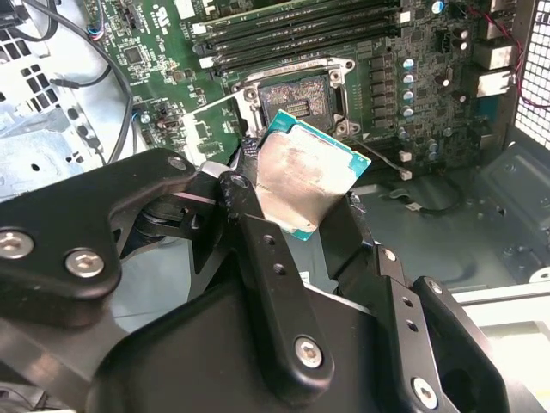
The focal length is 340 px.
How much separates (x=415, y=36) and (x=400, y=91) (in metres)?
0.043

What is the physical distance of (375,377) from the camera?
72mm

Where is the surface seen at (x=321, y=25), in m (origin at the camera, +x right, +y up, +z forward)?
(0.037, 0.136, 0.256)

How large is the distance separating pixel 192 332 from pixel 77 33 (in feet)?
0.911

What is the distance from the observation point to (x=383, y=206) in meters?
0.318

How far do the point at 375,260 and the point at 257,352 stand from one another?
2.35 inches

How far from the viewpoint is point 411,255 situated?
0.861ft

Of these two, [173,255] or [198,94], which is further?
[173,255]

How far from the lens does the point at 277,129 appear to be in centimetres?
14.0

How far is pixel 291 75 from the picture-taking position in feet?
0.913

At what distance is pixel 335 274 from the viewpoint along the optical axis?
0.126 m

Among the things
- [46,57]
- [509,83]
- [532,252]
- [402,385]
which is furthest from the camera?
[46,57]

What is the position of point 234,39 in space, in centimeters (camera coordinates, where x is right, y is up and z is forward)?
(-3.0, 12.7, 26.1)

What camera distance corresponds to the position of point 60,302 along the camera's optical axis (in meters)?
0.056

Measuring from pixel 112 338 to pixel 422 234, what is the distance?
0.866ft

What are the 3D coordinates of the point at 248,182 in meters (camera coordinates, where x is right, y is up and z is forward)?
(-0.008, 0.007, 0.114)

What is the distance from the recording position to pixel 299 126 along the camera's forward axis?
13.7cm

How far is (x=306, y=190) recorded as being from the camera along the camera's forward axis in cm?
14.4

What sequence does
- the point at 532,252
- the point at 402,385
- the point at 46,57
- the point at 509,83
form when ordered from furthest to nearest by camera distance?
the point at 46,57, the point at 509,83, the point at 532,252, the point at 402,385

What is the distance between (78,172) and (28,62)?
11.5 centimetres

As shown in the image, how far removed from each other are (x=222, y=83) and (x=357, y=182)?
15.9 cm

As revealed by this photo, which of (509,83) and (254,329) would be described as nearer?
(254,329)

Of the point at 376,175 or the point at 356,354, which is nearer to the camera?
the point at 356,354
